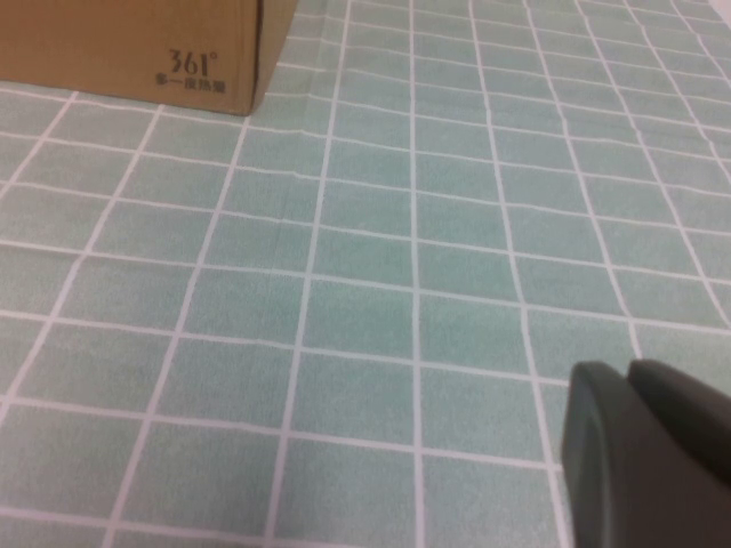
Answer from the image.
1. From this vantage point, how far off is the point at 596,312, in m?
Approx. 0.312 m
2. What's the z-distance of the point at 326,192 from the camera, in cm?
Approx. 35.0 cm
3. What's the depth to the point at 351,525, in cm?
Approx. 22.5 cm
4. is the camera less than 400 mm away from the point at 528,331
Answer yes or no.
Yes
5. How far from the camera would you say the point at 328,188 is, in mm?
Approx. 353 mm
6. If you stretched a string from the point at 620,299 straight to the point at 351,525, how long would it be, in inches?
Approx. 6.7 in
